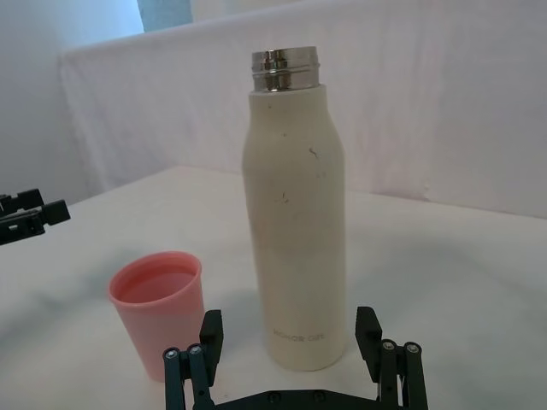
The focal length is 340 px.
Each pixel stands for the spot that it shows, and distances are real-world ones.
Question: I want to know how far point (373,126) is from point (361,31). A rough figure will do.
Answer: 13cm

Question: the cream-white thermos further than 10cm from cam
Answer: Yes

Question: how far is it point (329,154) to point (297,259)
A rough figure will do.
Answer: 7cm

